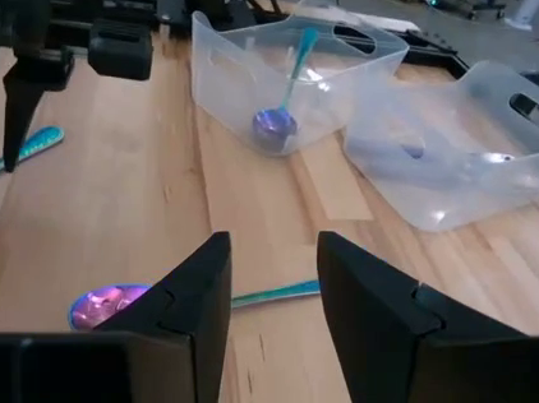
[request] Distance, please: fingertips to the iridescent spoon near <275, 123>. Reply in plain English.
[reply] The separation between the fingertips and the iridescent spoon near <275, 123> measures 25.1 cm.
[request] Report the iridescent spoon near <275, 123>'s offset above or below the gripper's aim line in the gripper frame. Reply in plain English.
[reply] The gripper's vertical error to the iridescent spoon near <275, 123>, expressed in its own frame, is 2.6 cm down.
